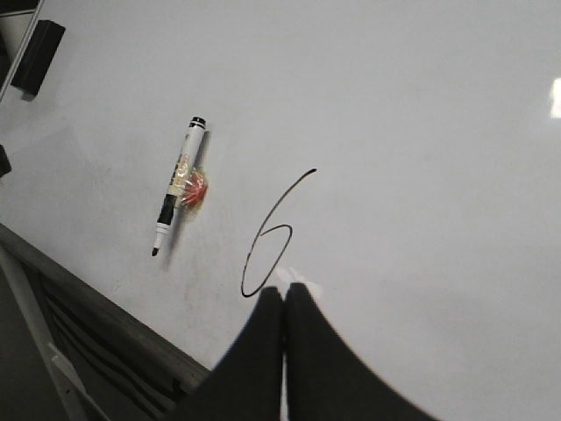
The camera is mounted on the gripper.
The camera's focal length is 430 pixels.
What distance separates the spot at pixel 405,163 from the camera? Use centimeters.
Close to 30.1 centimeters.

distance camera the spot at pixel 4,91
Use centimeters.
The depth is 80.4 centimeters.

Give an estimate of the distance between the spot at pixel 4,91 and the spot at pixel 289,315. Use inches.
Close to 35.8 inches.

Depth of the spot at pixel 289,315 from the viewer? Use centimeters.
Roughly 9.6 centimeters.

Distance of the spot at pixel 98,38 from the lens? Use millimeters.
The camera is 639 millimeters from the spot at pixel 98,38.

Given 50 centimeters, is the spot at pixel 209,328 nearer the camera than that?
Yes.

